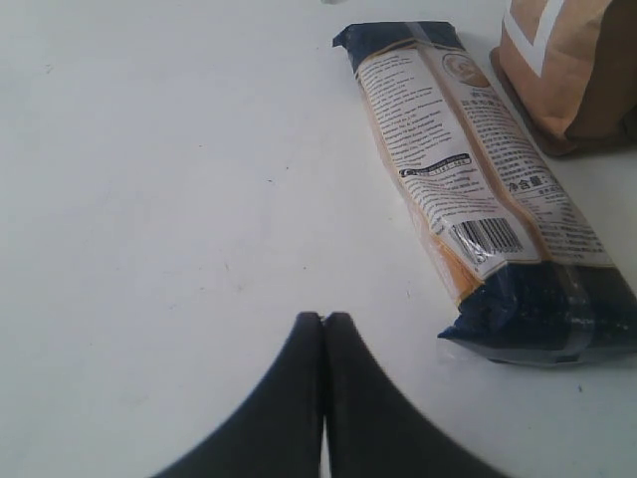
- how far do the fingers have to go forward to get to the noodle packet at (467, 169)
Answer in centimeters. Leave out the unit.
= 15.4
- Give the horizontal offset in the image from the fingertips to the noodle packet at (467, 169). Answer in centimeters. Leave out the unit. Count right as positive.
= 7.9
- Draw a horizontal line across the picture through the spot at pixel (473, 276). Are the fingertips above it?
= no
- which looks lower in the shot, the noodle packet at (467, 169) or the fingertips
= the fingertips
